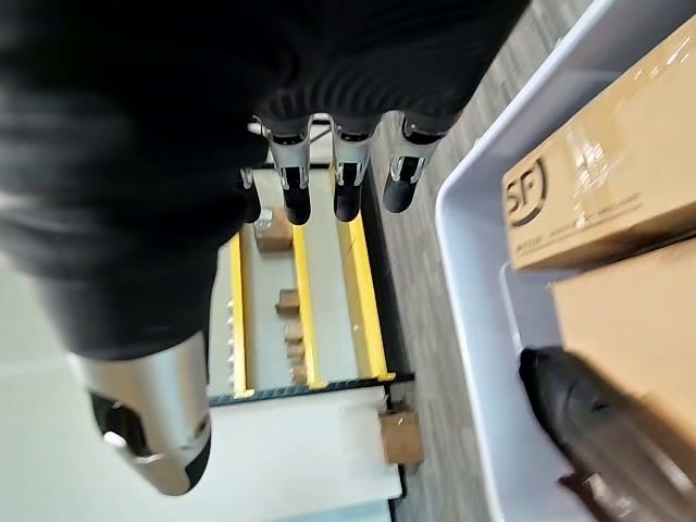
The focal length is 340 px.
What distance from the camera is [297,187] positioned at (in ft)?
0.568

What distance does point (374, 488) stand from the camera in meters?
1.553

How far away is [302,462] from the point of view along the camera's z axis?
60.82 inches

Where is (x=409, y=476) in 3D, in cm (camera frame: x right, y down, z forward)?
(34.9, 89.0, 154.2)

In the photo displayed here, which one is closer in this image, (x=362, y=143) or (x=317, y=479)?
(x=362, y=143)

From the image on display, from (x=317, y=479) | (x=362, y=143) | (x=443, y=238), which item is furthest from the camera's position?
(x=317, y=479)

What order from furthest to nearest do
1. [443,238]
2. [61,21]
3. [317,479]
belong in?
[317,479] → [443,238] → [61,21]

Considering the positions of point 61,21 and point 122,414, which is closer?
point 61,21

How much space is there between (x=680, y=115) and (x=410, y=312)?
1297mm

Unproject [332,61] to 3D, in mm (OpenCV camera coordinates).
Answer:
(0, -39, 63)

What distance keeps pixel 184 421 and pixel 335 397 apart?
1.650 meters

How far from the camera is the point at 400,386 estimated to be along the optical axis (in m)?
1.607

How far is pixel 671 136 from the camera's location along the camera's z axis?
22.9cm

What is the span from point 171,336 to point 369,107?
0.209 ft

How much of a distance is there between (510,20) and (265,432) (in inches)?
67.40

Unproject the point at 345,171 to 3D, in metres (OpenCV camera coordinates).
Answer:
(0.007, -0.051, 0.164)

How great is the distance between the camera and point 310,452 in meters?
1.559

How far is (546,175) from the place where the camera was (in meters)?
0.344

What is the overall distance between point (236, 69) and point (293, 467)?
1.732 m

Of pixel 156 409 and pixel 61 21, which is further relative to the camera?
pixel 156 409

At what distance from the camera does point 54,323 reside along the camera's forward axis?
0.059 meters

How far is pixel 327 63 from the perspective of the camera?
2.46 inches

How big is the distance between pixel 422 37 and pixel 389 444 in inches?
63.55
